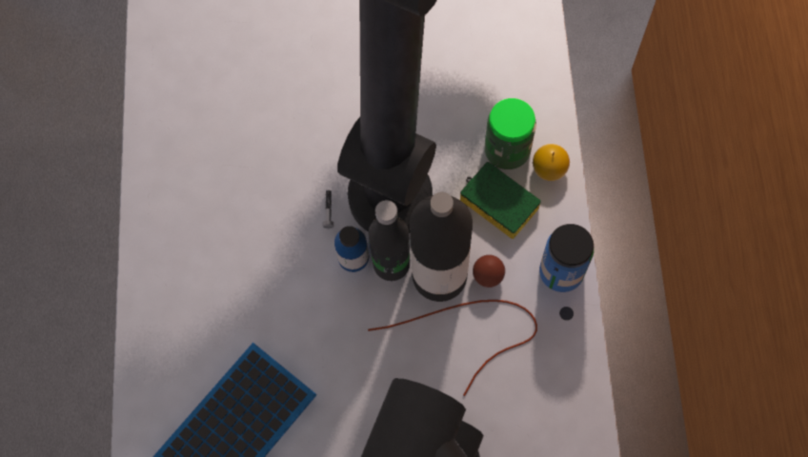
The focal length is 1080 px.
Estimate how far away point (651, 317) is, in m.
2.599
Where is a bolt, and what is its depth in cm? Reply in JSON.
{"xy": [328, 215], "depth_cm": 175.2}
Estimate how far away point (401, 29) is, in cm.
127.8
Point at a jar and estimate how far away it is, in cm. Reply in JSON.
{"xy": [510, 133], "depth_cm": 168.1}
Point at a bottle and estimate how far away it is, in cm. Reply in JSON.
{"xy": [389, 243], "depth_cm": 158.0}
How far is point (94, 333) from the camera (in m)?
2.616
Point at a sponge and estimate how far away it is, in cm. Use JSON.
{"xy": [499, 200], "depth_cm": 173.5}
